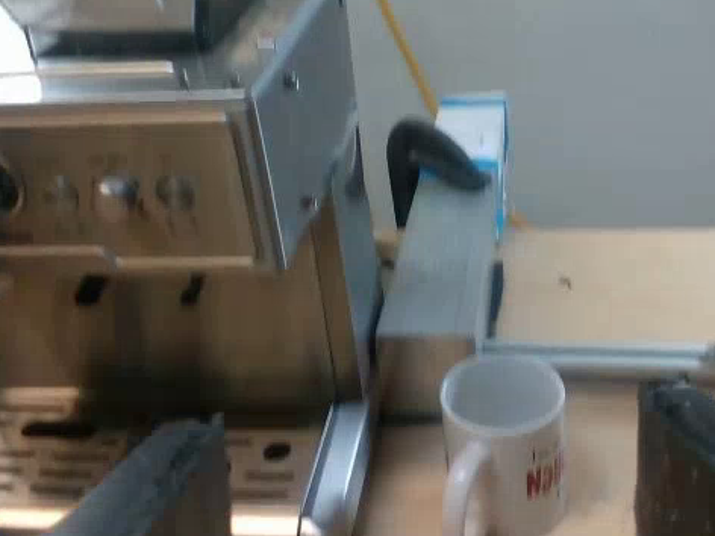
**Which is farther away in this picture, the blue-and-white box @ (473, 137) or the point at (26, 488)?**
Measured from the camera, the farther of the blue-and-white box @ (473, 137) and the point at (26, 488) is the blue-and-white box @ (473, 137).

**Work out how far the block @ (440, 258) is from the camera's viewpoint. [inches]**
The block @ (440, 258) has a depth from the camera of 31.1in.

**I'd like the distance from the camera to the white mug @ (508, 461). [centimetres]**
The white mug @ (508, 461) sits 57.8cm from the camera.

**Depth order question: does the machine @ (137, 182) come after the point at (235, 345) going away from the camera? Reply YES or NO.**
NO

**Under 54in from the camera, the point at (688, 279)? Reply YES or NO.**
YES

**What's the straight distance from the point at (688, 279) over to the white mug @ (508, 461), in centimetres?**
The real-world distance between the point at (688, 279) and the white mug @ (508, 461) is approximately 37.3cm.

